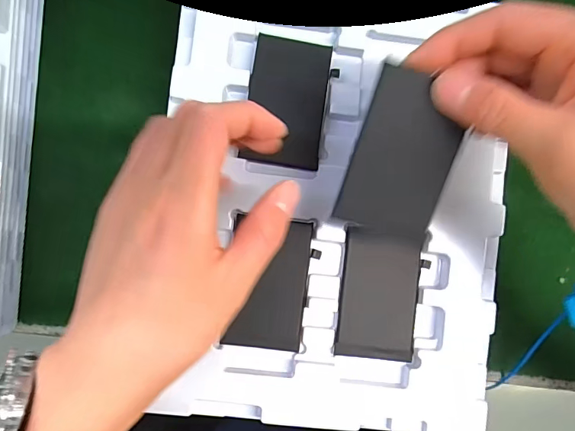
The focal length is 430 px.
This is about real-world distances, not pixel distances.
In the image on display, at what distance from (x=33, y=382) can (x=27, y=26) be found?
0.742ft

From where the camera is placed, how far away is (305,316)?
0.279m

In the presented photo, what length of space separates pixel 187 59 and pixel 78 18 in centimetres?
10.4

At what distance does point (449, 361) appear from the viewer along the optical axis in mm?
264

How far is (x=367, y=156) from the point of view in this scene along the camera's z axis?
8.12 inches

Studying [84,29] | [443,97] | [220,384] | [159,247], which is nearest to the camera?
[159,247]

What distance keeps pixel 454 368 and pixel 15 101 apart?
1.065 ft

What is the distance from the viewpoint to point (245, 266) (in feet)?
0.621

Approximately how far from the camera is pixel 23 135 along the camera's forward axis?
282 millimetres

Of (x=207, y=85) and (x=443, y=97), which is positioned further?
(x=207, y=85)

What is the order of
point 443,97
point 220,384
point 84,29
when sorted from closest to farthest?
point 443,97 → point 220,384 → point 84,29

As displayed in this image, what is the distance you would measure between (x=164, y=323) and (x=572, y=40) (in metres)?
0.193

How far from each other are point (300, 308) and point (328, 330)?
24 millimetres

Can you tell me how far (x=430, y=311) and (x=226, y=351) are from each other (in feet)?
0.441

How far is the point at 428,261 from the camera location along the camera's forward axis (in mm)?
271

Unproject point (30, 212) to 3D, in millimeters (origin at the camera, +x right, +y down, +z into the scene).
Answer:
(-177, -2, 293)

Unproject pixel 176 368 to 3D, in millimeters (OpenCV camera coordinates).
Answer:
(-48, 66, 183)

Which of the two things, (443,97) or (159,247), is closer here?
(159,247)

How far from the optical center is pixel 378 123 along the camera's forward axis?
0.662 ft

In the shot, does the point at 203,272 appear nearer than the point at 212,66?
Yes

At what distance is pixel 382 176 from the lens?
0.682ft

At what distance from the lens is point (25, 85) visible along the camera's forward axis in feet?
0.926

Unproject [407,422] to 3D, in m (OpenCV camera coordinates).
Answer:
(0.075, 0.129, 0.266)
